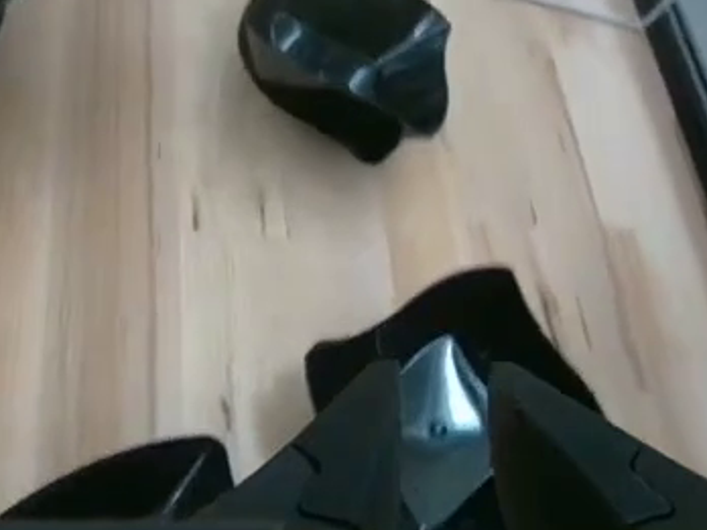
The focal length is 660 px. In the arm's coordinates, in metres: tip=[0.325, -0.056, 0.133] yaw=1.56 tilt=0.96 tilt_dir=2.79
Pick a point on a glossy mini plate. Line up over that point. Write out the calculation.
Glossy mini plate: at (441, 364)
Spot straight below the gripper: (235, 522)
Offset right in the image ≈ 0.061 m
Offset up in the image ≈ 0.054 m
Image right, in the arm's axes = (cos(yaw), sin(yaw)) = (cos(1.56), sin(1.56)) = (0.011, 1.000)
Image up, in the arm's axes = (-sin(yaw), cos(yaw)) = (-1.000, 0.011)
Move = offset right × image right + offset up × image up = 0.061 × (0.011, 1.000) + 0.054 × (-1.000, 0.011) = (-0.053, 0.062) m
New position = tip + move = (0.325, -0.056) + (-0.053, 0.062) = (0.272, 0.006) m
Distance to move = √((-0.053)² + 0.062²) = 0.082 m
Lined up to begin with (within 0.02 m)? 0.082 ≥ 0.02, so no
